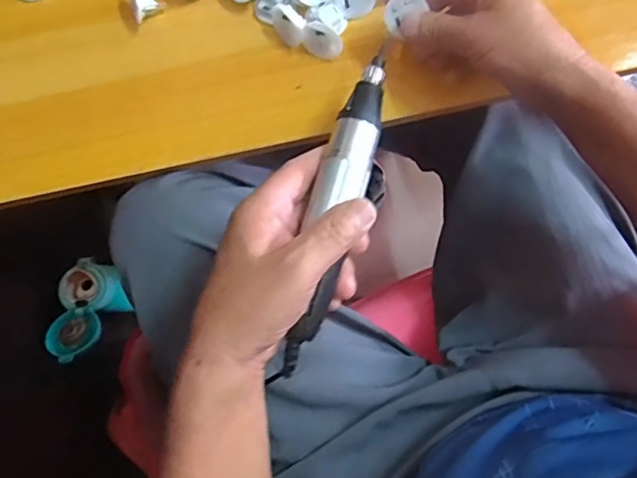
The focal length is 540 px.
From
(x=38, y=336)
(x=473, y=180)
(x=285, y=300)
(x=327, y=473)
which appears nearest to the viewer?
(x=285, y=300)

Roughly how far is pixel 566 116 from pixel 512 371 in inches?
8.37

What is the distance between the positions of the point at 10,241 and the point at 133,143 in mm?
307

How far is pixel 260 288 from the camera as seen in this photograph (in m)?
0.295

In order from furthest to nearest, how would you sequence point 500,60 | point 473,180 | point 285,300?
point 473,180 → point 500,60 → point 285,300

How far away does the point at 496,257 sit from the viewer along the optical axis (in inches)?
18.76

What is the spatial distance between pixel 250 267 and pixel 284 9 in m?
0.221

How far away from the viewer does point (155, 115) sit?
17.44 inches

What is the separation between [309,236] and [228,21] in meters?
0.229

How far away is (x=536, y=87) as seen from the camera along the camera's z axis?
34.1 cm

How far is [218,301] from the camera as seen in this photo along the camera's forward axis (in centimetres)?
30.3

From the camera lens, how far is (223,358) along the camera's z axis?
11.91 inches

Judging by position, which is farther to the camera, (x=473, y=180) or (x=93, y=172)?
(x=473, y=180)

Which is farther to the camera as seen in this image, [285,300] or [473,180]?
[473,180]

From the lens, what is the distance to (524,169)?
472mm

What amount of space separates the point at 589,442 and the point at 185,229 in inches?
12.38

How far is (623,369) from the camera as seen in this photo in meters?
0.420

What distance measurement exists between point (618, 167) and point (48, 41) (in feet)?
1.450

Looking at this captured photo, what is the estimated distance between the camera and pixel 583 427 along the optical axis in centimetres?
35.9

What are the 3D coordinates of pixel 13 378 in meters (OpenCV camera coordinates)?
(-0.312, 0.142, 0.630)

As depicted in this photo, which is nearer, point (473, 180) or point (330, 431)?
point (330, 431)

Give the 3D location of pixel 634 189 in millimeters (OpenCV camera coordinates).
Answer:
(214, -34, 340)

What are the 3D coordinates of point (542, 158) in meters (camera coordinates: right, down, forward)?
(0.205, -0.074, 0.468)
